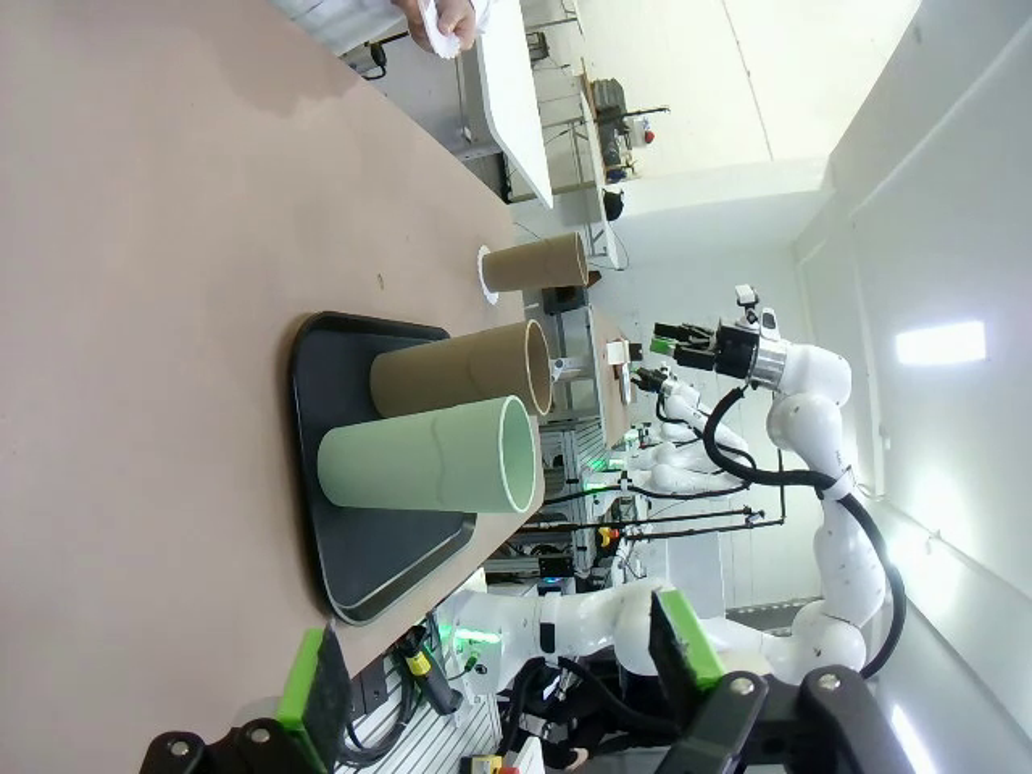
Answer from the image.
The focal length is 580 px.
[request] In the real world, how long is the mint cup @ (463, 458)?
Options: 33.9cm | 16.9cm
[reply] 16.9cm
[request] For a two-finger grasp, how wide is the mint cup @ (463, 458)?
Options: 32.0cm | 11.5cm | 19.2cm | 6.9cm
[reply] 6.9cm
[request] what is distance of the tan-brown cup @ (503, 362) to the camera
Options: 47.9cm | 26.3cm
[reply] 47.9cm
